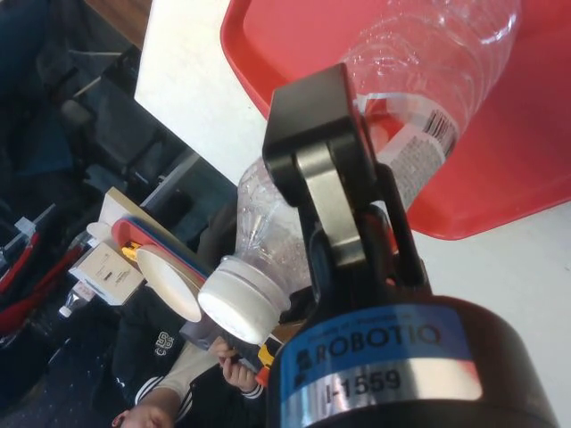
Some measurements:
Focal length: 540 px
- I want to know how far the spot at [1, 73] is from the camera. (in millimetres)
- That's 1678 millimetres.
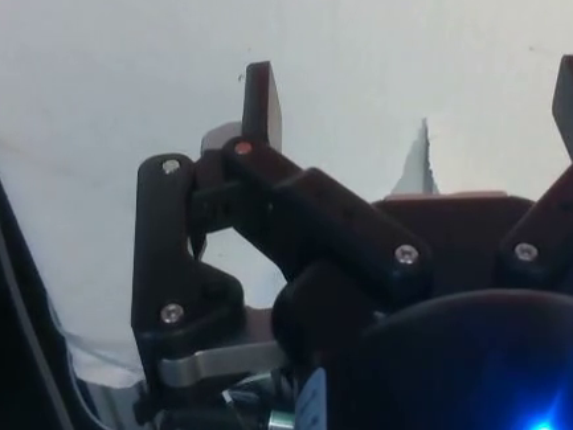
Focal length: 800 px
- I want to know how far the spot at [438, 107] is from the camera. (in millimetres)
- That's 653 millimetres.
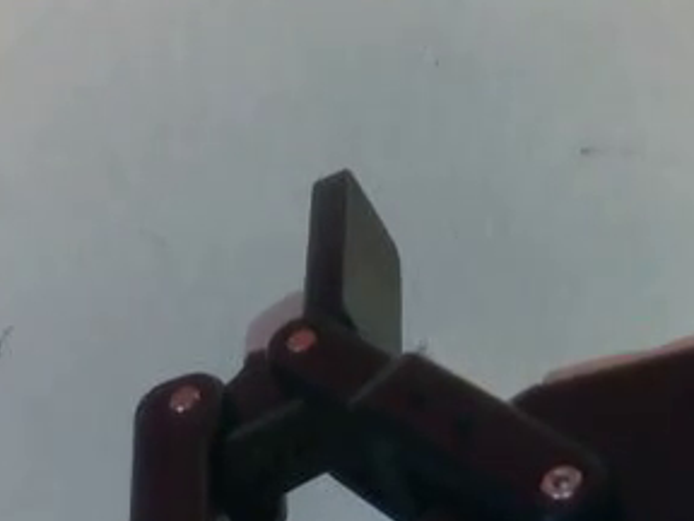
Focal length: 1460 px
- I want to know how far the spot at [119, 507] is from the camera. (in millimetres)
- That's 599 millimetres.
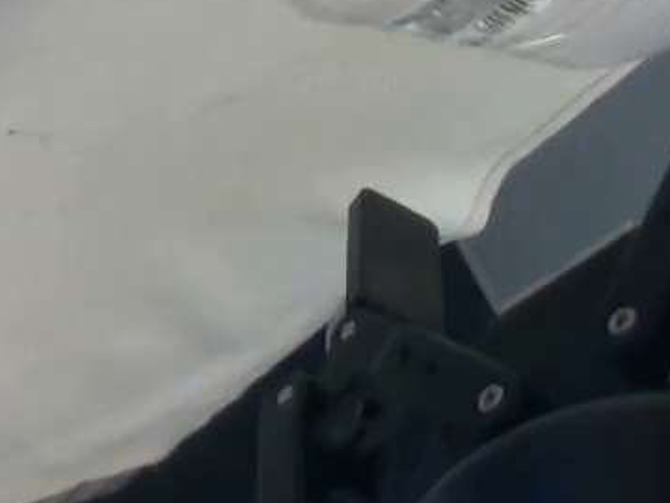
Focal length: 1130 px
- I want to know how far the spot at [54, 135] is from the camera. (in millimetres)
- That's 356 millimetres.
